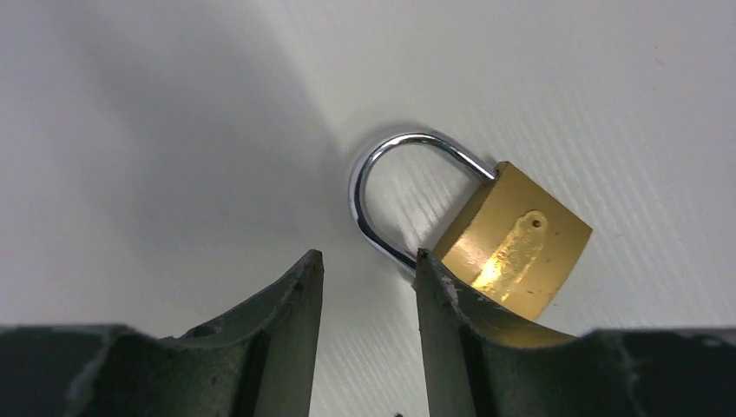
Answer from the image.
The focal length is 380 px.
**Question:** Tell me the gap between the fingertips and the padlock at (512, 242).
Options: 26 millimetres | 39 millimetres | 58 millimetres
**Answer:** 58 millimetres

